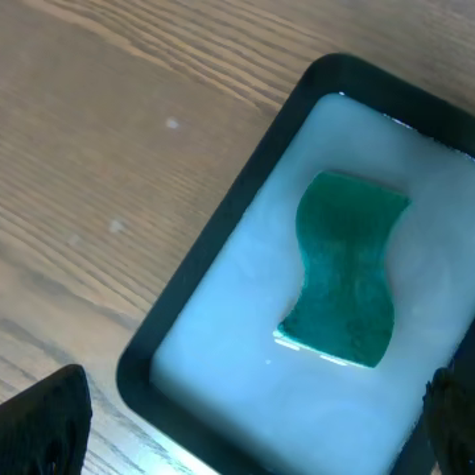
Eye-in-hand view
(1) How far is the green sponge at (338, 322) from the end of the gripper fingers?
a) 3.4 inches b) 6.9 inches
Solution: b)
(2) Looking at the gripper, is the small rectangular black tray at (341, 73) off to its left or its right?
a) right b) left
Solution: a)
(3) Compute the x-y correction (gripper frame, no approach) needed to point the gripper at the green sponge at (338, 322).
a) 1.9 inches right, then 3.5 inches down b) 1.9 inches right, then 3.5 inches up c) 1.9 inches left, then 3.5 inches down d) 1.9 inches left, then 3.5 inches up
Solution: a)
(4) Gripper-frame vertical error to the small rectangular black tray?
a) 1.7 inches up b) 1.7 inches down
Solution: a)
